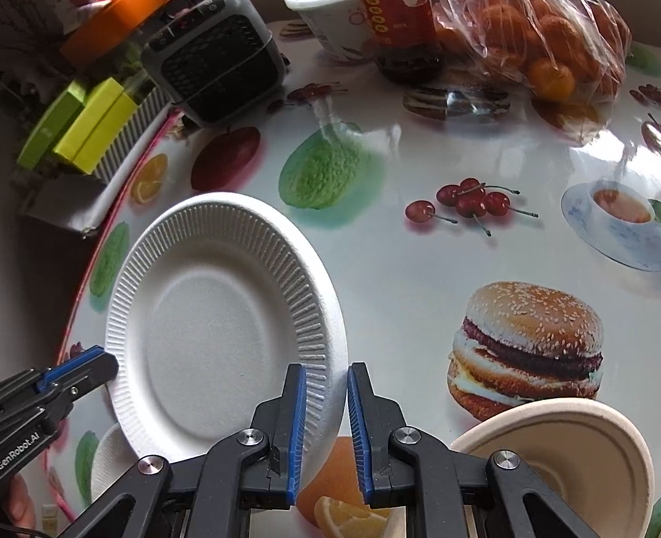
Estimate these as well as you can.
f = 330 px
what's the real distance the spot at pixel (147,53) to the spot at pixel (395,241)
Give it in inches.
10.9 inches
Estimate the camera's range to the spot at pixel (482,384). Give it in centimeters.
15.3 centimeters
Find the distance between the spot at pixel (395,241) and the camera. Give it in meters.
0.202 meters
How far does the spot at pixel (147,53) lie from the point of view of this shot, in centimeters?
21.5 centimeters
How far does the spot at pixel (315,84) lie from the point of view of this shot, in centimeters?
30.1 centimeters
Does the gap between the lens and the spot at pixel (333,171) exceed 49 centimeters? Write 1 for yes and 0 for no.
0
